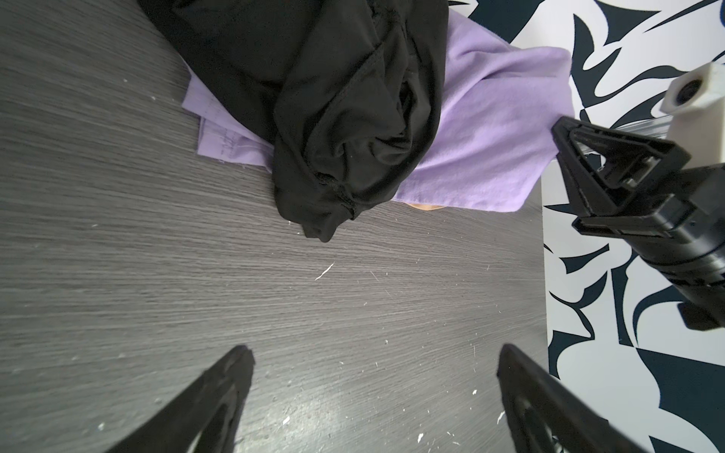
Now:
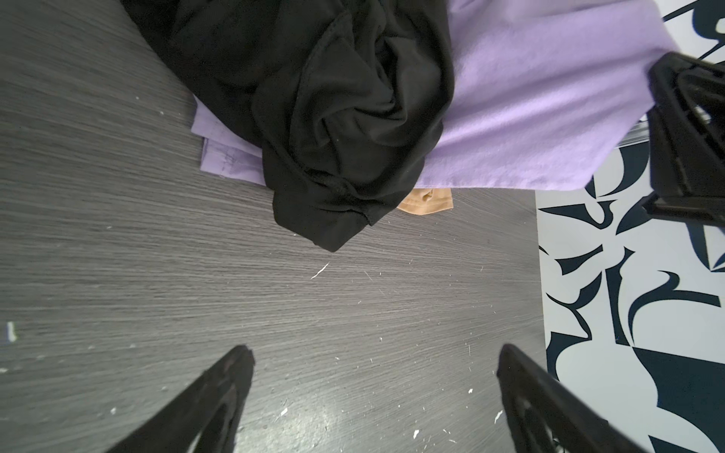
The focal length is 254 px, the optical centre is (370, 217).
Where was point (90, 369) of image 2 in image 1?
[75, 382]
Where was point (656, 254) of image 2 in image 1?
hidden
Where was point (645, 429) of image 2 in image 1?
[646, 430]
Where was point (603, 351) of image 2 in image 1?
[606, 351]
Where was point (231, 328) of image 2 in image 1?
[230, 334]
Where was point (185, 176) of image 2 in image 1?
[179, 169]
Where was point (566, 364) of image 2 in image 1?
[568, 363]
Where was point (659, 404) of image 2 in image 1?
[661, 406]
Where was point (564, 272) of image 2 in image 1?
[568, 271]
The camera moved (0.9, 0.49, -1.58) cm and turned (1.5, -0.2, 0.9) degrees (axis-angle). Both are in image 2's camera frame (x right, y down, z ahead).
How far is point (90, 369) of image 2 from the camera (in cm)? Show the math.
Same point in image 1: (75, 382)
Lens distortion: small, but non-square pixels can throw off triangulation
Depth ≈ 15.2 cm
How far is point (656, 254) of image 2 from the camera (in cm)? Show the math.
Same point in image 1: hidden, so can't triangulate
Depth ≈ 59.3 cm
